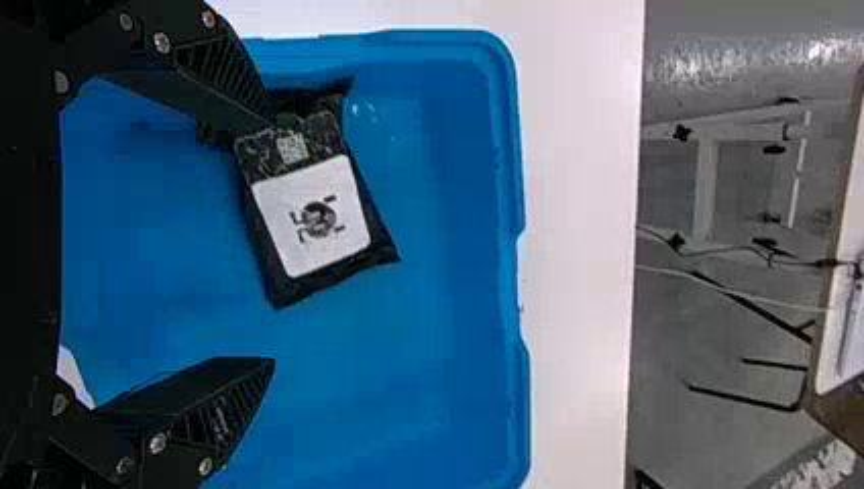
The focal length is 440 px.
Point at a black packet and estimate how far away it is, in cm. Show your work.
Location: (318, 235)
Edge pixels: (244, 208), (359, 175)
Span in the image = √((359 − 244)² + (208 − 175)²) = 120 px
Real span ≈ 7.0 cm
Depth = focal length × real span ÷ span in the image = 440 × 7.0 ÷ 120 = 25.7 cm
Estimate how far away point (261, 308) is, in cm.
29.0
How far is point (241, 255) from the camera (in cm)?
27.6
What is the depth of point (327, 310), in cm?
31.1
